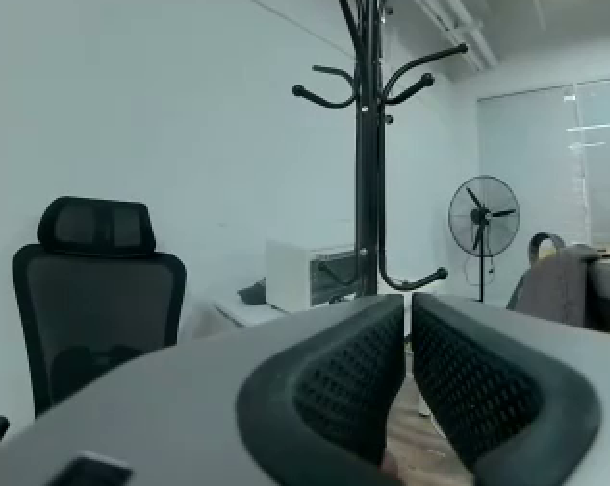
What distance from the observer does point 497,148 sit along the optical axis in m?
2.43

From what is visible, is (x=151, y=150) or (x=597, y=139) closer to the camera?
(x=151, y=150)

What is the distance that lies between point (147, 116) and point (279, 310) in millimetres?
902

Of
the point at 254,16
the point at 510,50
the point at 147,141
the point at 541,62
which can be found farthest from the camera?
the point at 510,50

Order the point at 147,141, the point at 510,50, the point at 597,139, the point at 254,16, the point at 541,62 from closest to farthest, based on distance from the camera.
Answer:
the point at 147,141 → the point at 254,16 → the point at 597,139 → the point at 541,62 → the point at 510,50

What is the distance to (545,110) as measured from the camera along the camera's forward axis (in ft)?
6.53

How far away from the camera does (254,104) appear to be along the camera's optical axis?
4.368 feet

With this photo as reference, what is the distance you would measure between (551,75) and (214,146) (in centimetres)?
310.5

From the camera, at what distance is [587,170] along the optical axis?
5.926 ft

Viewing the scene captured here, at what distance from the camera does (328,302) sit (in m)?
1.14

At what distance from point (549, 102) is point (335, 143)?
2317 mm

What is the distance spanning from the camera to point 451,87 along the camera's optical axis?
262.6cm

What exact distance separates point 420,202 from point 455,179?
2.737 ft

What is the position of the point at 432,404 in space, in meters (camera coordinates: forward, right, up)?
(0.103, 0.043, -0.064)

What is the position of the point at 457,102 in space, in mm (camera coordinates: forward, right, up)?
(2667, 1645, 1535)

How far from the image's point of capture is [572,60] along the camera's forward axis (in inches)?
65.14

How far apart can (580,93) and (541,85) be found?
416mm

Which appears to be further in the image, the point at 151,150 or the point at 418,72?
the point at 418,72

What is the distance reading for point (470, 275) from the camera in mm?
2677

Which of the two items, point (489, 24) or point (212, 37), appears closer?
point (212, 37)

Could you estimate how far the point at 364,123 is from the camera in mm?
471

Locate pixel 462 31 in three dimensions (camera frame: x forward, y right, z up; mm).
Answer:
(1804, 1280, 1812)

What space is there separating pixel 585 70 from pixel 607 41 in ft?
1.39
